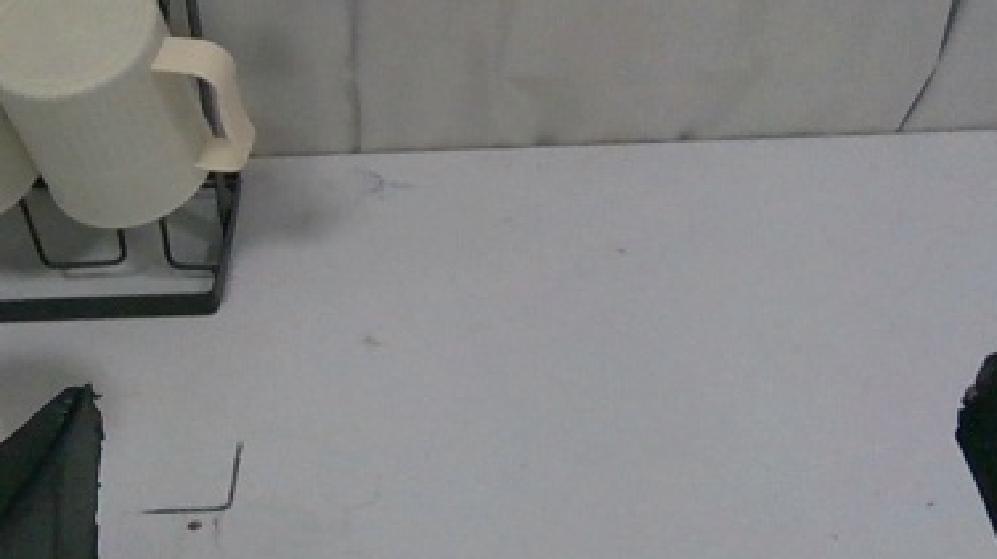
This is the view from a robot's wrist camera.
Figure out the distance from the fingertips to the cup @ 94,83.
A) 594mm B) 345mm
B
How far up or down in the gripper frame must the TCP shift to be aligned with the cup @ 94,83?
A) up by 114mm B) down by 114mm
B
